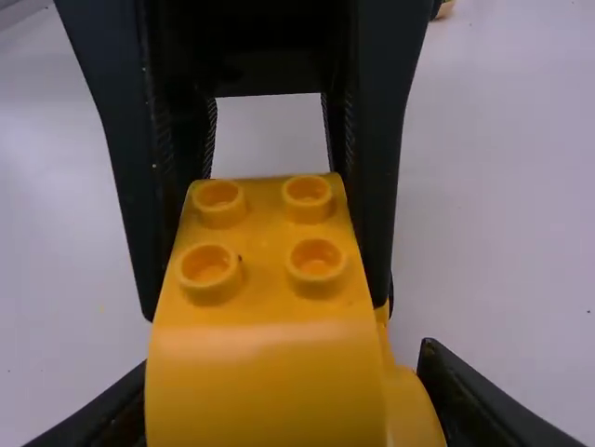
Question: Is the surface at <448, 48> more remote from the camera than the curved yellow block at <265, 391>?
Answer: Yes

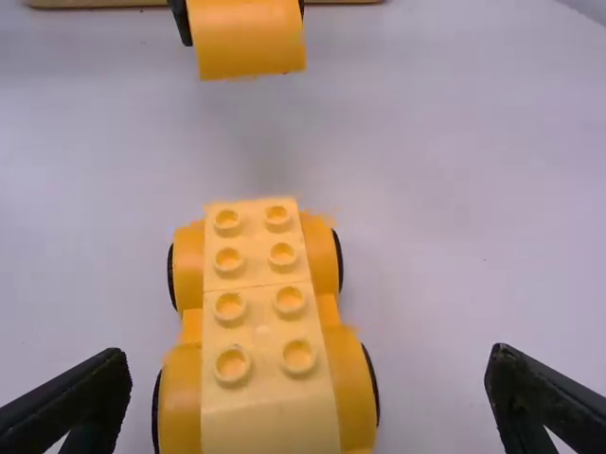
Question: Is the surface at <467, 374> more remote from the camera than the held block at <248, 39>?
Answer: Yes

